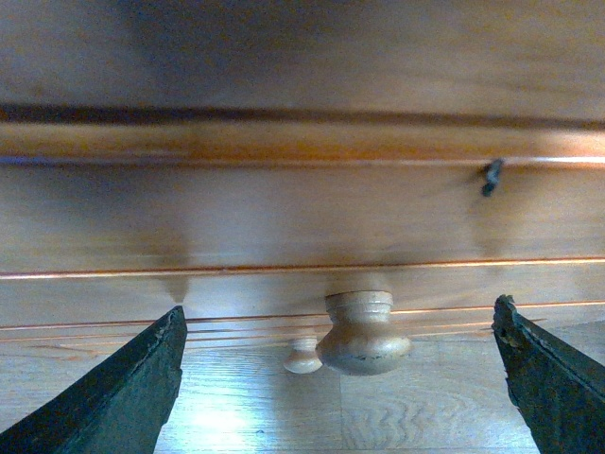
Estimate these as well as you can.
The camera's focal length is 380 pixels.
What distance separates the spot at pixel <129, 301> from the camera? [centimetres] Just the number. 10.3
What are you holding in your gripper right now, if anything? Nothing
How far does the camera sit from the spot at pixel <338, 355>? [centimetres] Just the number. 9.5
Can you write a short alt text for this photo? A robot's open black gripper reaches toward a round knob on a wooden piece of furniture.
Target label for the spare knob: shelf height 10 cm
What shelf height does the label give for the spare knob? The label gives a shelf height of 10 cm.
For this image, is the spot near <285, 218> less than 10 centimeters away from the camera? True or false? True.
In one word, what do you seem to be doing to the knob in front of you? Grasping
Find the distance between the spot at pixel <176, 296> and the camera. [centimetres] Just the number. 10.0
